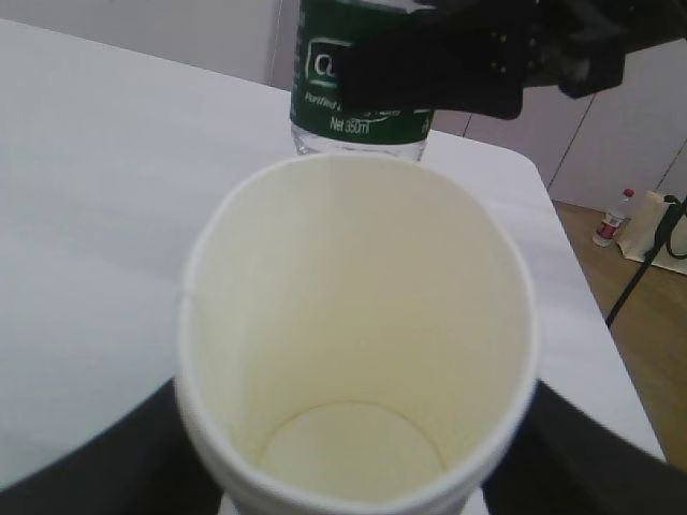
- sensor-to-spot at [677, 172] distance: 2.22 m.
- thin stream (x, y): Not found.
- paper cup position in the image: [354, 343]
